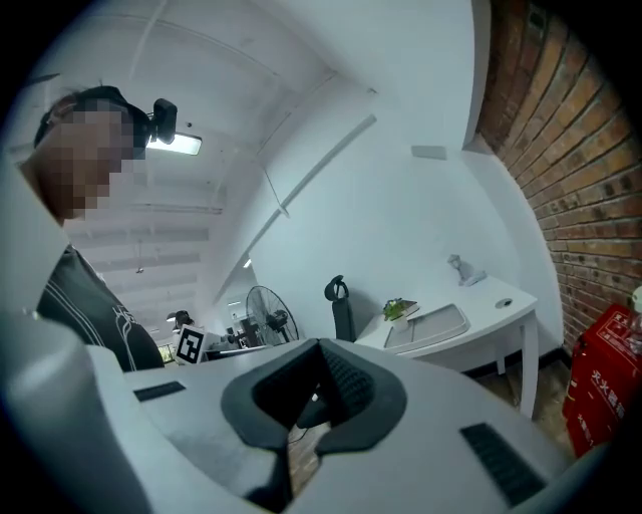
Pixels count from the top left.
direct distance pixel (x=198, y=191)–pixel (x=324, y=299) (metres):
2.65
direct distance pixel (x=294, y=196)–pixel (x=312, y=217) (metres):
0.34
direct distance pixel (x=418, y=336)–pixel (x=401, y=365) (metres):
0.56
